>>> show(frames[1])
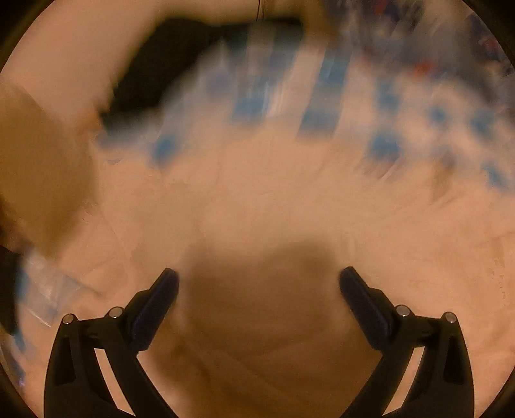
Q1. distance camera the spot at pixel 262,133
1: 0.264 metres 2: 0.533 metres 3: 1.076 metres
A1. 1

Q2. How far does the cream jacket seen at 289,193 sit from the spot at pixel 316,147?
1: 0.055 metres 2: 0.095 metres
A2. 2

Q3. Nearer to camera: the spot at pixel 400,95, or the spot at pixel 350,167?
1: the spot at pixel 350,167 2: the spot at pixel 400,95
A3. 1

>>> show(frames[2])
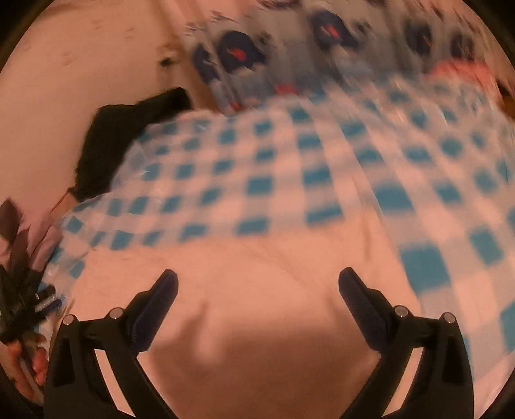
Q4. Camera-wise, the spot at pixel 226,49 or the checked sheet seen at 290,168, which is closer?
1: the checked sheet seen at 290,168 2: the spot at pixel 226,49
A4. 1

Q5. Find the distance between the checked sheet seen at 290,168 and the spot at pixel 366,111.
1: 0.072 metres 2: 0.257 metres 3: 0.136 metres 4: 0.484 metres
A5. 2

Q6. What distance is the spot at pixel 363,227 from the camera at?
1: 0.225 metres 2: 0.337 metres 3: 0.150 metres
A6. 1

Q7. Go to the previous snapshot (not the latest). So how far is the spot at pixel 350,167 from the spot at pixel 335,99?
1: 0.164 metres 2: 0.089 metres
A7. 1

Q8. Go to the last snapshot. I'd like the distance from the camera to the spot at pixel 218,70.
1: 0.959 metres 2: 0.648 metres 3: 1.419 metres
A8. 2

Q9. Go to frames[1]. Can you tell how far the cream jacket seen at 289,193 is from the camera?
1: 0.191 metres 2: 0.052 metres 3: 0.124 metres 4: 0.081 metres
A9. 1

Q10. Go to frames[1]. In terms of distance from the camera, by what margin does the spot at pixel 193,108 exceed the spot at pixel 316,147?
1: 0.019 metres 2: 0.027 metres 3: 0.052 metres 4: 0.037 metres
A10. 3

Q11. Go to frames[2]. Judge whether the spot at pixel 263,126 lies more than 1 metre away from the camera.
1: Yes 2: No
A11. 2

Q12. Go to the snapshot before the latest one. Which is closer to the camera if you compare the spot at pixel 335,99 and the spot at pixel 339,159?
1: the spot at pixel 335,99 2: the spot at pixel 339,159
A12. 2

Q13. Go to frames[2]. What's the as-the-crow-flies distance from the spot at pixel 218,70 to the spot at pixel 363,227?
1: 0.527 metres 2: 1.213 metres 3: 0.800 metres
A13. 3

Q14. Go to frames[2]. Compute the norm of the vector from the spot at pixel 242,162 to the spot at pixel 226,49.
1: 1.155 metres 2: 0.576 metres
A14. 2

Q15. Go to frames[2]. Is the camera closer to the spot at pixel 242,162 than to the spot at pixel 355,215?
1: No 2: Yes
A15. 1

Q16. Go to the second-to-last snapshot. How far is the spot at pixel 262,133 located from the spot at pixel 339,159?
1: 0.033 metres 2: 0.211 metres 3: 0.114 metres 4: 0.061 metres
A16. 3

